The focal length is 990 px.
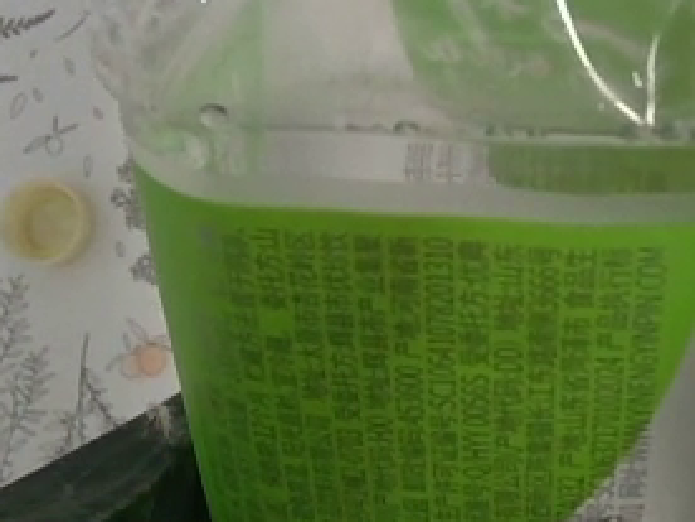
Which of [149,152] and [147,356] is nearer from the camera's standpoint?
[149,152]

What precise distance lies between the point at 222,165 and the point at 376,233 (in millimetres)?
11

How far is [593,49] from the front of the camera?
59 mm

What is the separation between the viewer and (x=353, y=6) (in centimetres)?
6.4

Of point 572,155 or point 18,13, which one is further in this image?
point 18,13

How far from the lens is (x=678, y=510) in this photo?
0.235 feet

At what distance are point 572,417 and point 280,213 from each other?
0.079 feet

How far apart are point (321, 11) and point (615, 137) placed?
0.021 m

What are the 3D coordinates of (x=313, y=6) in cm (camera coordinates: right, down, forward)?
(-0.2, -1.7, 6.5)

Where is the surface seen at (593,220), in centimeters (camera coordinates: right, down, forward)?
(1.5, -0.2, 5.9)

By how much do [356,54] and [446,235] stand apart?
0.013 metres

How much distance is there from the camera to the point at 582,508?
0.231 feet

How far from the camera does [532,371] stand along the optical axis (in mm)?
66

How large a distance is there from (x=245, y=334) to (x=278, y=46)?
0.066 feet

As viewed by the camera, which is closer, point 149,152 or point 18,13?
point 149,152

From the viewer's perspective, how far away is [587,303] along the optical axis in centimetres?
6.2

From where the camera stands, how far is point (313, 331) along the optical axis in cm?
6.8

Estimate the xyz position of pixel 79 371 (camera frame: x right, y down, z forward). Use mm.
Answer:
(-93, 39, 364)

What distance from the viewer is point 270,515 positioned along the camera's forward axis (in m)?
0.079

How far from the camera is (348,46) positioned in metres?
0.063

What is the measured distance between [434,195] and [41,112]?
1.116 feet
